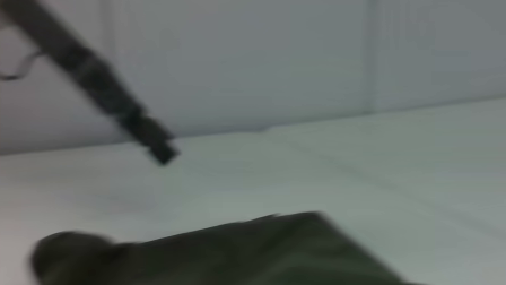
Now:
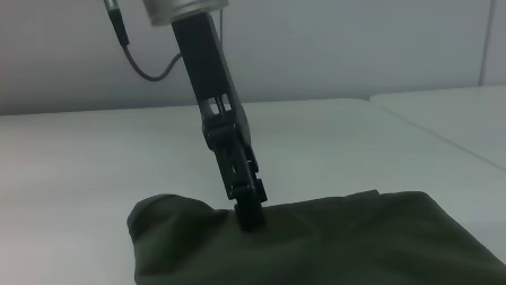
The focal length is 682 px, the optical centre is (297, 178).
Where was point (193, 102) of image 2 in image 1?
[86, 143]
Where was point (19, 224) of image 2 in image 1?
out of view
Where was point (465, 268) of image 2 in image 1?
[359, 277]
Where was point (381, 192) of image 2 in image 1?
[280, 215]
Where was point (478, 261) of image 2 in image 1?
[370, 270]
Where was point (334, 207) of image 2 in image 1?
[235, 232]
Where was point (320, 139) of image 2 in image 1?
[218, 170]
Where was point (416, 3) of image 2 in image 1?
[300, 38]
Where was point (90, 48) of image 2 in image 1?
out of view
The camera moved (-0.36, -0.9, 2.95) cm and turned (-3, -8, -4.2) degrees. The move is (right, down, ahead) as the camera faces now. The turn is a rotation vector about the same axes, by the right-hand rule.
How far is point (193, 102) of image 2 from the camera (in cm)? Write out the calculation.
In image 1: (86, 143)
Lens distortion: small
With the camera's turn undone = (86, 143) rotated by (3, 8, 4.2) degrees = (190, 97)
Parallax in y = 97 - 102 = -5 px, too small to triangulate
Depth: about 85.6 cm
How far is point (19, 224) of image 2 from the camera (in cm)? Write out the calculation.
In image 1: out of view, so can't triangulate
Depth: about 51.5 cm
